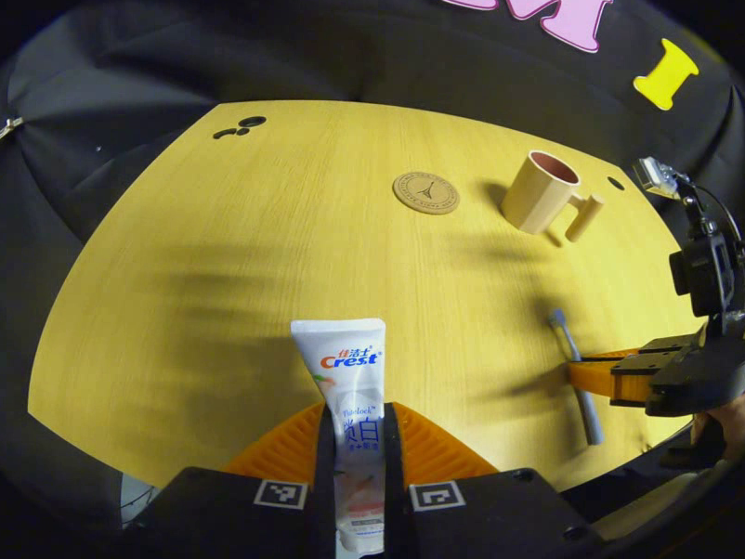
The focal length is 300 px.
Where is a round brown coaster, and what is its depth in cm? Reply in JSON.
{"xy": [424, 193], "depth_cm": 38.1}
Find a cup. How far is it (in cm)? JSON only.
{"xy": [543, 190], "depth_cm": 30.4}
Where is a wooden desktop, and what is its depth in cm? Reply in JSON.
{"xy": [234, 260], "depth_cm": 29.6}
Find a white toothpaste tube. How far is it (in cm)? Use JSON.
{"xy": [353, 372], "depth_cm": 11.4}
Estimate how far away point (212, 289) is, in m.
0.274
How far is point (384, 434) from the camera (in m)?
0.108
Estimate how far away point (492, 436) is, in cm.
21.0
